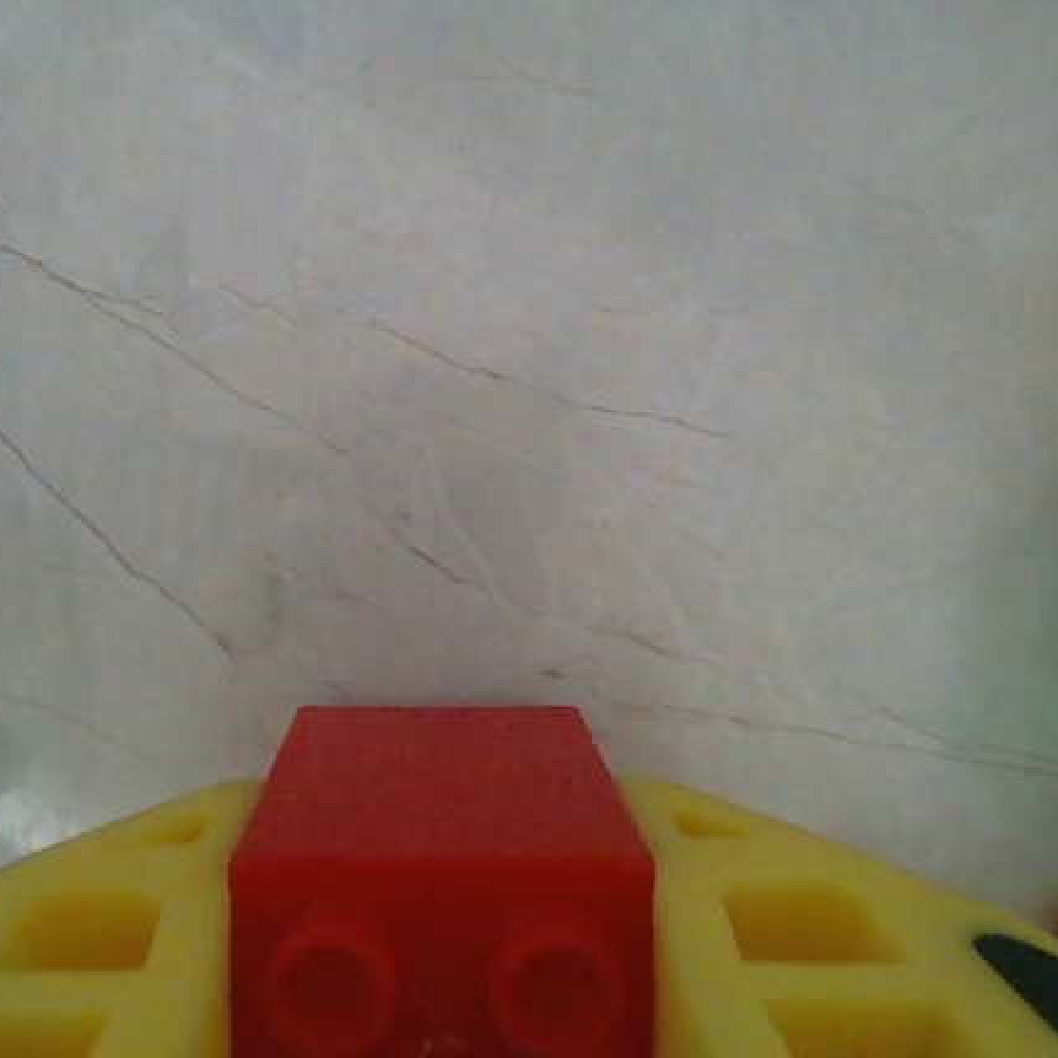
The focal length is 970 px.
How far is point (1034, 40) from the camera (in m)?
0.11
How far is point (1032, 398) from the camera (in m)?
0.11
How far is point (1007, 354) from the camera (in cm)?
11.2
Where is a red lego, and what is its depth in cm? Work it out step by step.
Pixel: (443, 862)
Endpoints: (229, 882), (651, 882)
Apparent size = 651 - 229 = 422 px
Real size ≈ 3.1 cm
Depth = focal length × real size / apparent size = 970 × 3.1 / 422 = 7.1 cm
